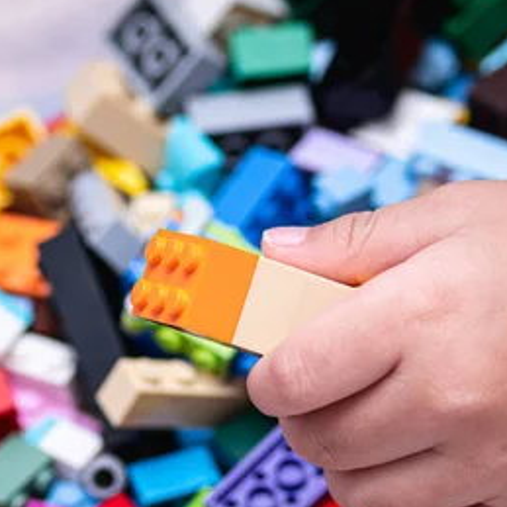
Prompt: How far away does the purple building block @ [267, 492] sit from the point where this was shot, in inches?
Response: 15.1 in

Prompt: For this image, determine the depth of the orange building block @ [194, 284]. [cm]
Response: 31.1 cm

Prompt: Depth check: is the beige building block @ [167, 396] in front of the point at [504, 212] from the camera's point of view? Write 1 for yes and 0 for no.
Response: 0

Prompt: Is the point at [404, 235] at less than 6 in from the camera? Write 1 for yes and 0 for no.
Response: 0

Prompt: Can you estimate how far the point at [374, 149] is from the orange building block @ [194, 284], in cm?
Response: 14.3 cm

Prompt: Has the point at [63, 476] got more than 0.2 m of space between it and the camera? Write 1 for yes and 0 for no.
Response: 1

